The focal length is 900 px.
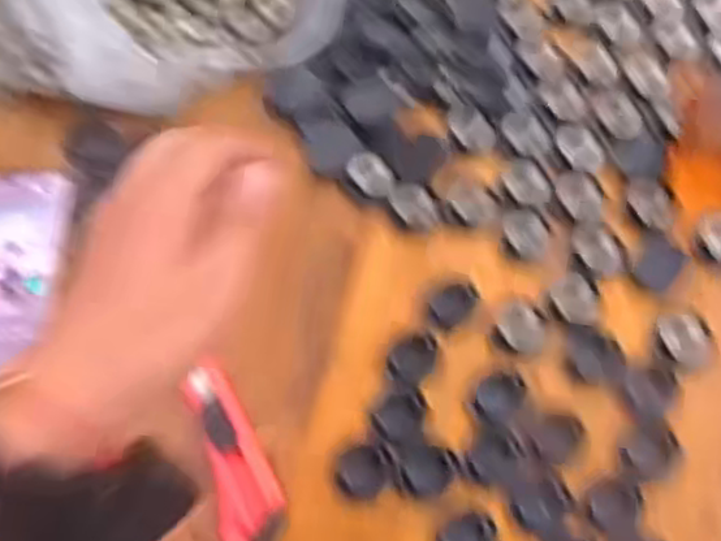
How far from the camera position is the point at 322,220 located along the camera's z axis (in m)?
0.557

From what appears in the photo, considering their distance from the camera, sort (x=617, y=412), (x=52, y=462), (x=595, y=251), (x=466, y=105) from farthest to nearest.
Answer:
(x=466, y=105) > (x=595, y=251) > (x=617, y=412) > (x=52, y=462)

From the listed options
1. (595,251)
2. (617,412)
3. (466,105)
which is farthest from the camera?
(466,105)

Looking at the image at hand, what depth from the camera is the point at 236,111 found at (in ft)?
1.957

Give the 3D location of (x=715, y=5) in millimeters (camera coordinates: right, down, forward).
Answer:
(233, -175, 582)

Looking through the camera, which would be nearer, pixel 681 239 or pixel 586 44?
pixel 681 239

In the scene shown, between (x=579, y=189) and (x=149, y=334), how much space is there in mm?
298

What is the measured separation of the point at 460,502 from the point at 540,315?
0.375 ft

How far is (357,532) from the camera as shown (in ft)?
1.521

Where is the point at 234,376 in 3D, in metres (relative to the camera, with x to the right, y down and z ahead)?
(-0.069, 0.059, 0.510)

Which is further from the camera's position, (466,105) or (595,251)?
(466,105)

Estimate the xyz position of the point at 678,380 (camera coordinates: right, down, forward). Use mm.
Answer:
(170, 59, 469)

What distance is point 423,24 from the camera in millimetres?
594

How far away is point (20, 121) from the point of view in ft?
2.087

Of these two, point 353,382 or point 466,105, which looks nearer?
point 353,382

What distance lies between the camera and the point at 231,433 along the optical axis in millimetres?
490

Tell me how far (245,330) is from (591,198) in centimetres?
21.6

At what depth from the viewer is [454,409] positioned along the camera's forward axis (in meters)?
0.485

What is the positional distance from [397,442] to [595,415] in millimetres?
106

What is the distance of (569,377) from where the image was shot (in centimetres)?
47.9

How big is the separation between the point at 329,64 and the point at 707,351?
11.38 inches

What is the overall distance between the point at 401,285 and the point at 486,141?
11.0cm

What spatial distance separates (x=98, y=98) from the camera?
1.763 feet
